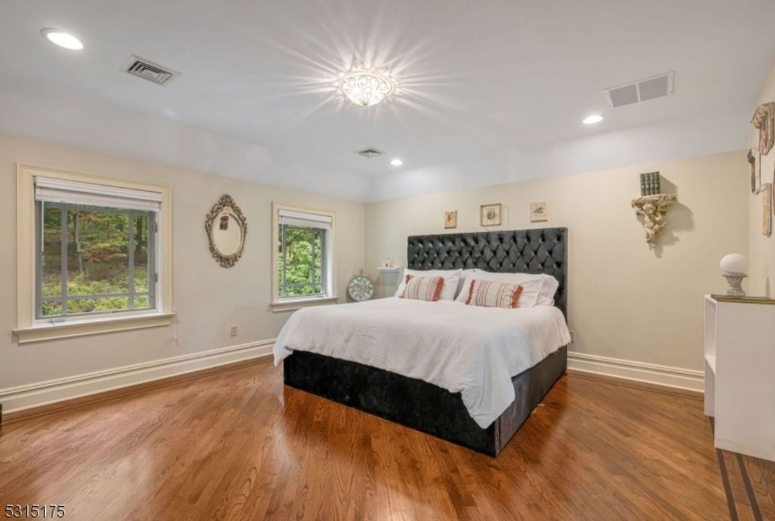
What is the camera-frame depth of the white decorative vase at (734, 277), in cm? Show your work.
Edge pixels: (733, 253), (734, 296)
Real span parallel to the image plane: about 27.9 cm
Span in the image = sqrt((734 - 733)^2 + (296 - 253)^2) = 43 px
Focal length: about 340 px
Distance = focal length * real span / span in the image = 340 * 27.9 / 43 = 220.6 cm
